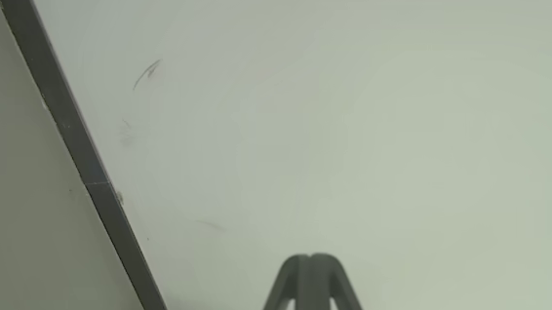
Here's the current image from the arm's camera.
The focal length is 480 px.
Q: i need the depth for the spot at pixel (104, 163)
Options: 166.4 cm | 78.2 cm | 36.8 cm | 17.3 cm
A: 78.2 cm
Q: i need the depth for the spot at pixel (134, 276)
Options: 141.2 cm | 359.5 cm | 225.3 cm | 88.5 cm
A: 88.5 cm
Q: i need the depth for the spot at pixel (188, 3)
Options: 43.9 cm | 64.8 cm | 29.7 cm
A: 64.8 cm
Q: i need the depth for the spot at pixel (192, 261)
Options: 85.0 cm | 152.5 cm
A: 85.0 cm
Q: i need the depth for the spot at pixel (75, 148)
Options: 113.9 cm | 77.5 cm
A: 77.5 cm
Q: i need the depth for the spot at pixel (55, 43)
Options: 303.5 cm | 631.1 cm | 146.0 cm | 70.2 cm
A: 70.2 cm
